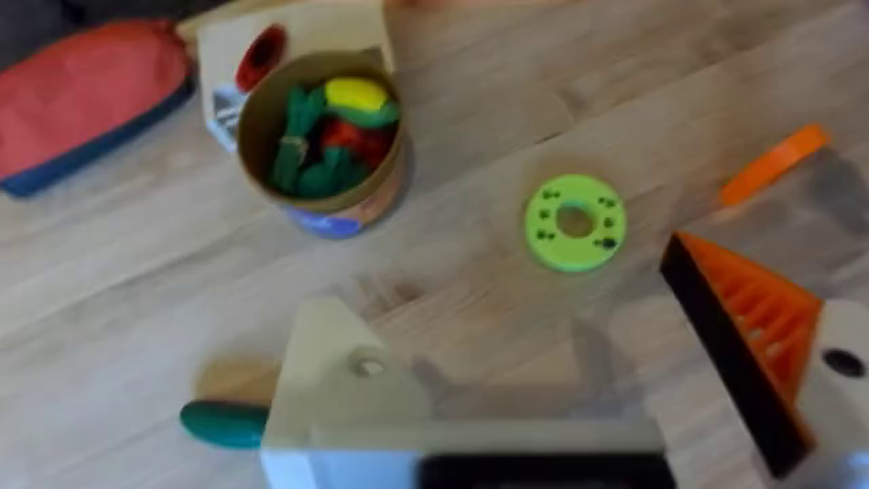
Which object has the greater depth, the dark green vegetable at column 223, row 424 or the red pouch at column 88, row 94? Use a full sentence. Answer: Between the dark green vegetable at column 223, row 424 and the red pouch at column 88, row 94, the greater distance from the camera belongs to the red pouch.
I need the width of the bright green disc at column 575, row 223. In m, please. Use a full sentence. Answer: The width across the bright green disc at column 575, row 223 works out to 0.092 metres.
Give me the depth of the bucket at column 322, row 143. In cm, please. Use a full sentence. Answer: From the lens, the bucket at column 322, row 143 is about 45.6 centimetres away.
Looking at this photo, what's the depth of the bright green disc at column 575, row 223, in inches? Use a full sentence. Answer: The camera is separated from the bright green disc at column 575, row 223 by 18.9 inches.
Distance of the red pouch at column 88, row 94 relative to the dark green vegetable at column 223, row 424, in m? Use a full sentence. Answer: distance from the dark green vegetable at column 223, row 424 to the red pouch at column 88, row 94 is roughly 0.341 metres
